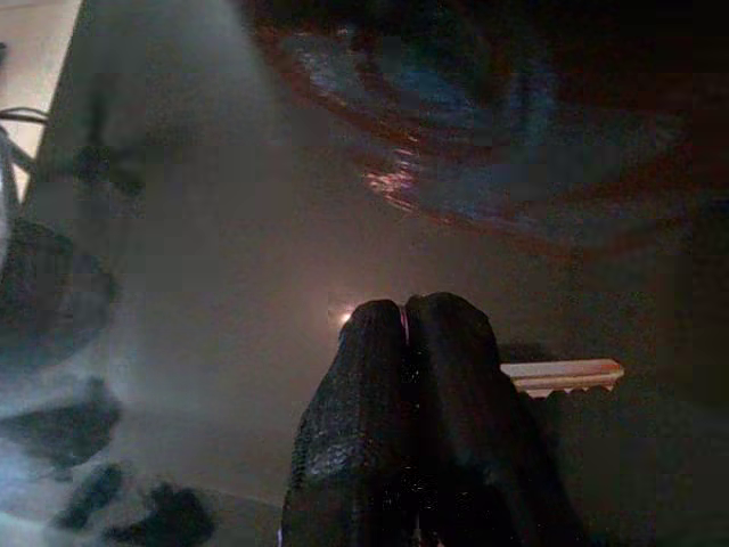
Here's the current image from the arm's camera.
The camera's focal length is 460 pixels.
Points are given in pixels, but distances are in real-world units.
Distance (the point at (341,440), the point at (419,529)) = 0.7 inches.
measured depth of the point at (299,441) = 2.6 inches.
distant one of the point at (399,344), the point at (341,440) = The point at (399,344).
sensor-to-point at (476,366) distance = 2.8 inches.
the point at (447,414) z-depth = 2.5 inches.
